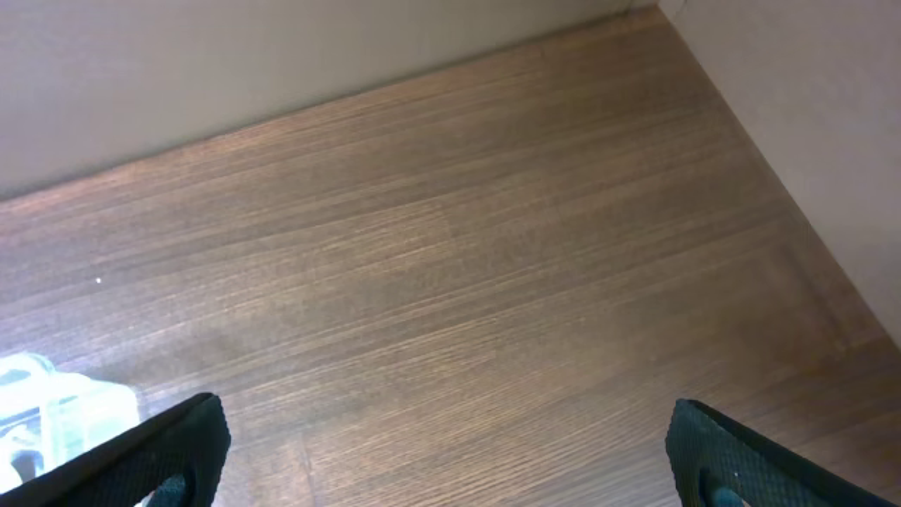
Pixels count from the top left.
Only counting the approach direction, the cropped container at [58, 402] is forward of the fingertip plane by 20 centimeters.
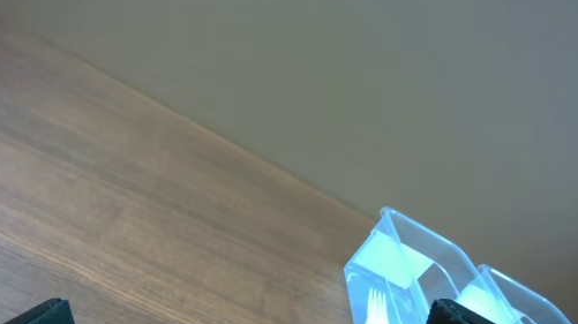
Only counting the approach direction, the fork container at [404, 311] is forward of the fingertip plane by 19 centimeters.
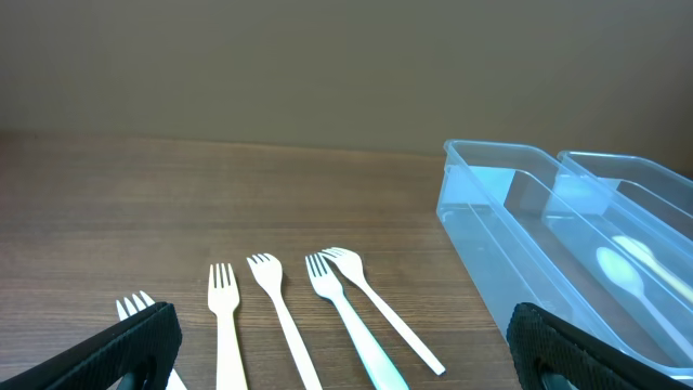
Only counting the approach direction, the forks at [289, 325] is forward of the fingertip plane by 14 centimeters.
